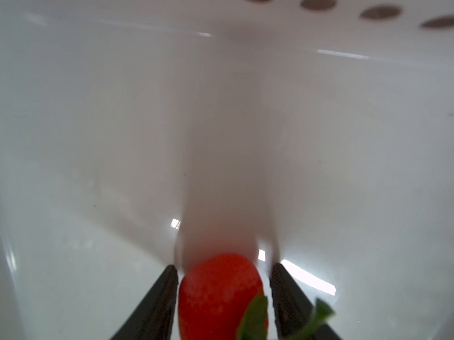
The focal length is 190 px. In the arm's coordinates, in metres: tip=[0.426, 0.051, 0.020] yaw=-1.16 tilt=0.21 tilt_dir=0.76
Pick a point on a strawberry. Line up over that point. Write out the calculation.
Strawberry: pixel (218, 294)
Where the gripper would land: (225, 274)
Gap right in the picture ≈ -0.001 m
Gap up in the picture ≈ 0.007 m, ignoring height (the point only appears below the landing spot because of the viewpoint)
Picture right, in the arm's axes = (cos(yaw), sin(yaw)) = (cos(-1.16), sin(-1.16)) = (0.399, -0.917)
Picture up, in the arm's axes = (-sin(yaw), cos(yaw)) = (0.917, 0.399)
Move = gap right · picture right + gap up · picture up = -0.001 · (0.399, -0.917) + 0.007 · (0.917, 0.399) = (0.006, 0.004) m
New position = tip + move = (0.426, 0.051) + (0.006, 0.004) = (0.432, 0.055) m
Length of the move = √(0.006² + 0.004²) = 0.007 m
Lined up before moving (within 0.02 m)? 0.007 < 0.02, so yes
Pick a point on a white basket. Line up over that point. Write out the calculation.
White basket: pixel (76, 147)
Where the gripper would land: (225, 274)
Gap right in the picture ≈ -0.065 m
Gap up in the picture ≈ 0.060 m
Picture right, in the arm's axes = (cos(yaw), sin(yaw)) = (cos(-1.16), sin(-1.16)) = (0.399, -0.917)
Picture up, in the arm's axes = (-sin(yaw), cos(yaw)) = (0.917, 0.399)
Move = gap right · picture right + gap up · picture up = -0.065 · (0.399, -0.917) + 0.060 · (0.917, 0.399) = (0.029, 0.084) m
New position = tip + move = (0.426, 0.051) + (0.029, 0.084) = (0.455, 0.135) m
Length of the move = √(0.029² + 0.084²) = 0.089 m
Lined up before moving (within 0.02 m)? 0.089 ≥ 0.02, so no
